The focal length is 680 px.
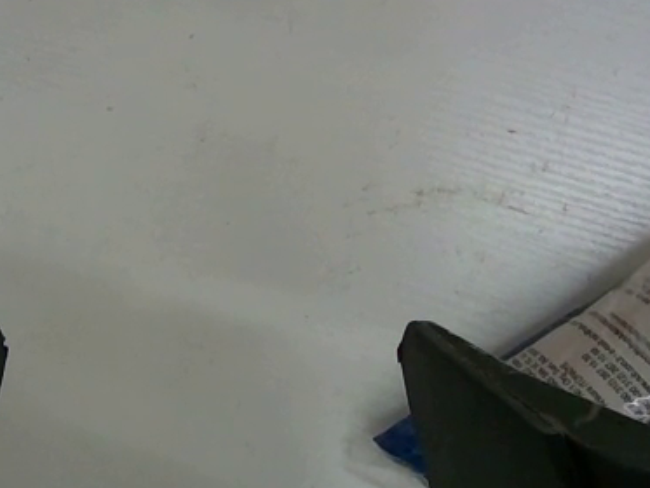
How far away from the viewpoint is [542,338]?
0.22 metres

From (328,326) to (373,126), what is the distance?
68 mm

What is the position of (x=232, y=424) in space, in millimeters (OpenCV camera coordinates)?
(-32, 61, 228)

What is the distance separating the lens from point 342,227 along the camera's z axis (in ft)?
0.75

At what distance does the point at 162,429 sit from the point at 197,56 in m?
0.13

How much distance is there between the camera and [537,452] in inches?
3.54

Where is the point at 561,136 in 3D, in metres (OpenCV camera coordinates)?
(0.075, -0.034, 0.230)

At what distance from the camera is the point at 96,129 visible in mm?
231

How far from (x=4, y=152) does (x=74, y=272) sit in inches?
1.98

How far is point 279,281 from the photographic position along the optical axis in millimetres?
229

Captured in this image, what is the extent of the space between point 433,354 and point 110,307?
0.446ft

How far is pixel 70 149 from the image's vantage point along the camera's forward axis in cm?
23.1

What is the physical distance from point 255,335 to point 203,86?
0.09 meters

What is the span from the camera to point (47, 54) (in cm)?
23.2

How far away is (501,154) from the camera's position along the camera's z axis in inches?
9.04

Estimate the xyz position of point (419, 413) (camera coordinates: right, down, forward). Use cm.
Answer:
(1.9, 3.5, 14.2)

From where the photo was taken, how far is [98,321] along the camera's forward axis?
0.23m

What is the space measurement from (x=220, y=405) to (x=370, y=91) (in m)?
0.12
